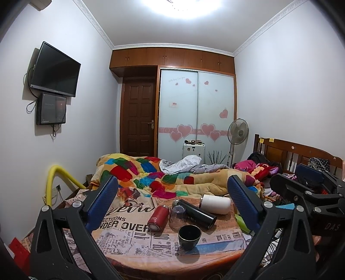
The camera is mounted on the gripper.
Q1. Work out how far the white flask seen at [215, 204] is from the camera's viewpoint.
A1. 505mm

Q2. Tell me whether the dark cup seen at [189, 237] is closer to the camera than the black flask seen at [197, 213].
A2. Yes

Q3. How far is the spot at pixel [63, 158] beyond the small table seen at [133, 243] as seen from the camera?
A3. 786mm

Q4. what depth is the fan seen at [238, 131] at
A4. 1907mm

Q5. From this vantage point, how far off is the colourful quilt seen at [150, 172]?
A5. 1226mm

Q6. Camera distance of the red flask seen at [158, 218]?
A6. 435mm

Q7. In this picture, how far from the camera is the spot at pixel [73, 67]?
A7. 1041mm

